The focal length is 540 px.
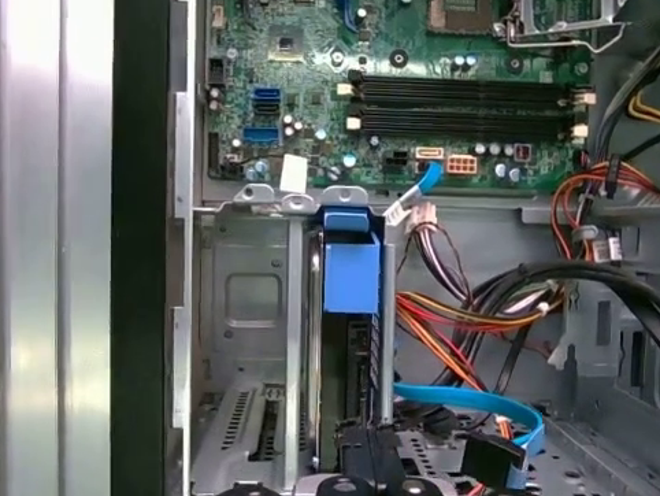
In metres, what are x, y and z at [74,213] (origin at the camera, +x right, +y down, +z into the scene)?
(-0.168, -0.023, 0.352)

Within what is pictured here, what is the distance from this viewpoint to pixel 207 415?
32.3cm

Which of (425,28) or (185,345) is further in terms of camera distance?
(425,28)

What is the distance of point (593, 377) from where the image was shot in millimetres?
336

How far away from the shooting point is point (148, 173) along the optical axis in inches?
7.26

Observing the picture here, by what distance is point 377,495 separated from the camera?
122mm

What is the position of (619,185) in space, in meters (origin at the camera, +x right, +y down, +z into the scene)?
(0.169, -0.036, 0.317)

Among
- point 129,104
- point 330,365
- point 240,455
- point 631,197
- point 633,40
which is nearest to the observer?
point 129,104

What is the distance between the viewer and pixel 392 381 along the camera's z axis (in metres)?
0.219

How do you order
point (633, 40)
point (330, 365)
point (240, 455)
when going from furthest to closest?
point (633, 40), point (240, 455), point (330, 365)

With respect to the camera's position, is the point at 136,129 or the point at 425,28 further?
the point at 425,28

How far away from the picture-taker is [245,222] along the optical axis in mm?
353

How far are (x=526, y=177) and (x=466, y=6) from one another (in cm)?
11.4

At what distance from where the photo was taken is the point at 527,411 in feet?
0.682

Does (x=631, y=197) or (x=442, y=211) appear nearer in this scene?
(x=631, y=197)

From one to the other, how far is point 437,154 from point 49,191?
0.252 m

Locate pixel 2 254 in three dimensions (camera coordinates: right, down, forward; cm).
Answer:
(-21.7, 0.4, 35.2)

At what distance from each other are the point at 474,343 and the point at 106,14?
309 millimetres

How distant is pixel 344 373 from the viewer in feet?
0.697

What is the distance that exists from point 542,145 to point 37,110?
32.8cm

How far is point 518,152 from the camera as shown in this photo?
34.0cm

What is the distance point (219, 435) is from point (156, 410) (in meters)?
0.089

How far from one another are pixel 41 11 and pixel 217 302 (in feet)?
0.723
